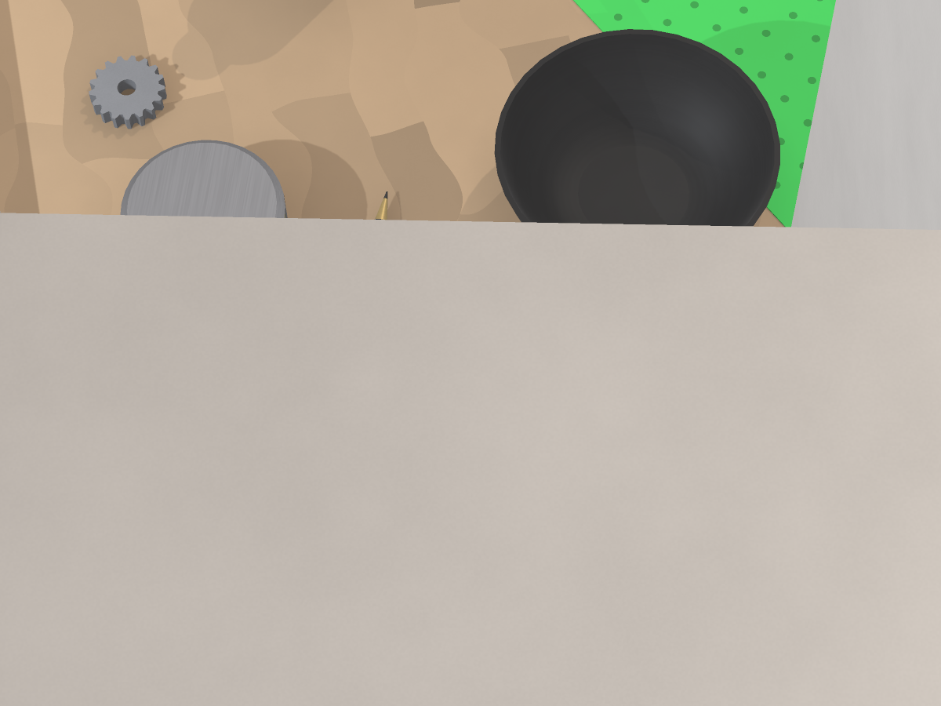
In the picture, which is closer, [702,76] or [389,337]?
[389,337]

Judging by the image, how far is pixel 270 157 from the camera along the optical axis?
4.499 ft

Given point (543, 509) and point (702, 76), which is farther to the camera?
point (702, 76)

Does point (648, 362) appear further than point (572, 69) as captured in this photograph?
No

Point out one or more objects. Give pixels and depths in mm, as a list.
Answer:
- bowl (637, 136): 1368 mm

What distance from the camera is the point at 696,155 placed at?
1361 mm

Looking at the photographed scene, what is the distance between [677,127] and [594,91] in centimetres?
4.8

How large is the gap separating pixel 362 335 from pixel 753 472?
0.10 metres

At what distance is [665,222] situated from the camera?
1345 millimetres

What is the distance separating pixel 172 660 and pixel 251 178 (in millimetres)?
751

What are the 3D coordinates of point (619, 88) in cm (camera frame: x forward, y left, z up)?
(136.4, -7.9, 14.1)

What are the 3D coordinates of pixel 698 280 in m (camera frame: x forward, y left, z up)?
(0.635, -0.056, 0.018)

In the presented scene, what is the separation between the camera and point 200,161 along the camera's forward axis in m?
1.33

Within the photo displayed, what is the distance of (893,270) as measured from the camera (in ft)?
2.08

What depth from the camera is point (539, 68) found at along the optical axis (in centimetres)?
133.6

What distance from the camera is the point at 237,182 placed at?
52.12 inches

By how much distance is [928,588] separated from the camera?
1.960 feet

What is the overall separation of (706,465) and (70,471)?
152 millimetres
